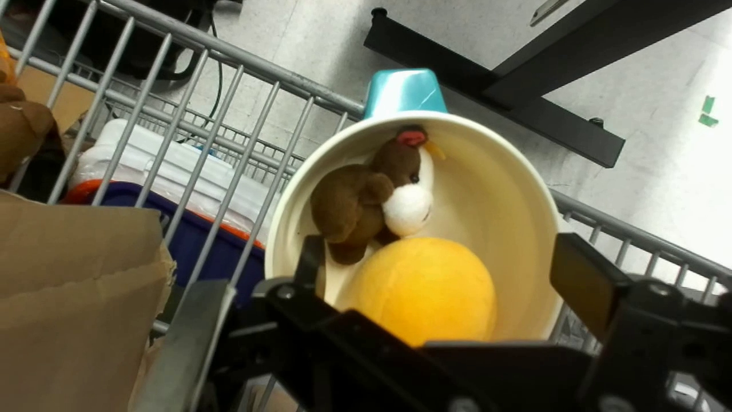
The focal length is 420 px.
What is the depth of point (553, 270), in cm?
16.3
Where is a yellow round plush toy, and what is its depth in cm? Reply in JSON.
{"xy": [420, 289], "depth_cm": 17.0}
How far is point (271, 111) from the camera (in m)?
0.932
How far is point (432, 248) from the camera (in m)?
0.186
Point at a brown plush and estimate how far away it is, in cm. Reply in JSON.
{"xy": [351, 192], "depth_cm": 18.4}
